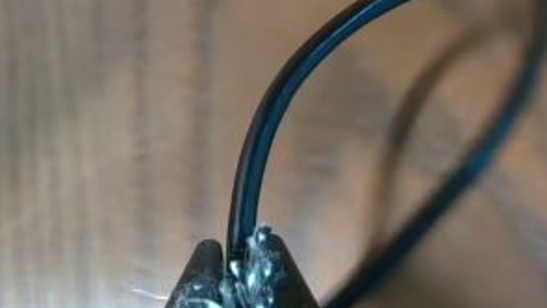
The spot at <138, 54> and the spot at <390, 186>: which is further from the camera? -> spot at <138, 54>
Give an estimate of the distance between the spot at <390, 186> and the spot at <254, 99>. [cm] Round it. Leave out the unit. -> 4
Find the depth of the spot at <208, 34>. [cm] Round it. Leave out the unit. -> 16
